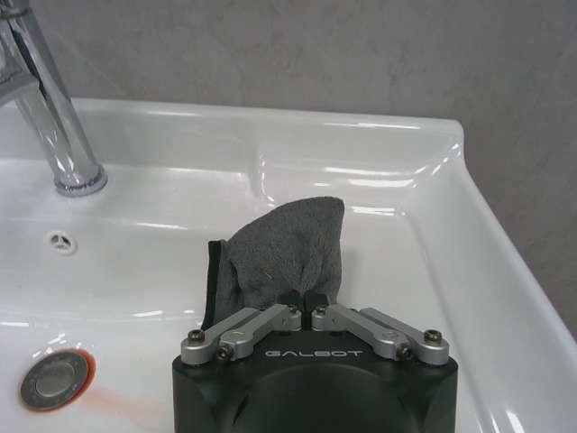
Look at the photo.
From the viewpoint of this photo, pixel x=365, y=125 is 35.7 centimetres away.
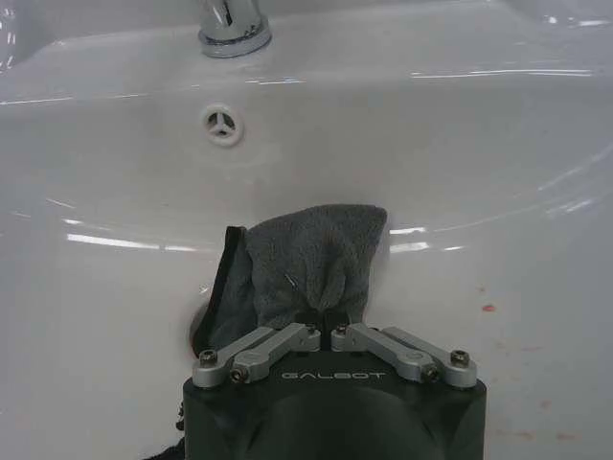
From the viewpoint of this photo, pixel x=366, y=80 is 22.5 centimetres away.
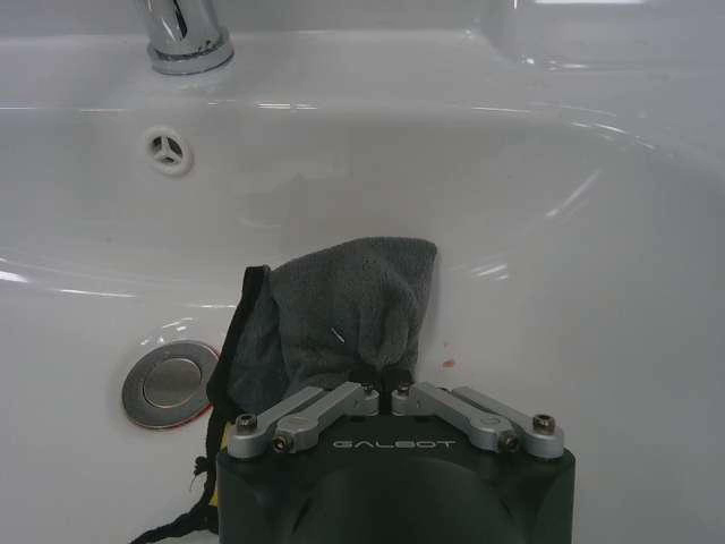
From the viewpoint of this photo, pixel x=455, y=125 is 22.5 centimetres away.
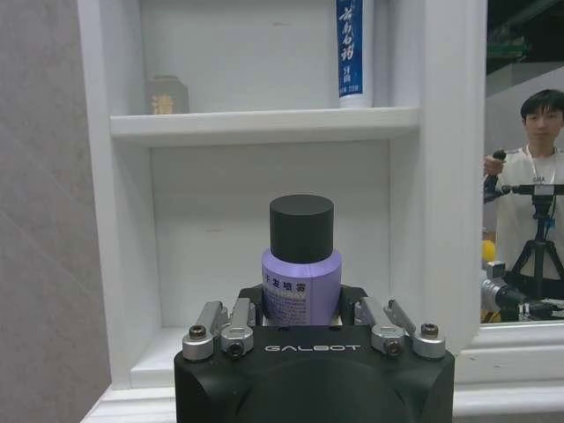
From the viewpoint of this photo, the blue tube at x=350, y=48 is 32.2 centimetres away.
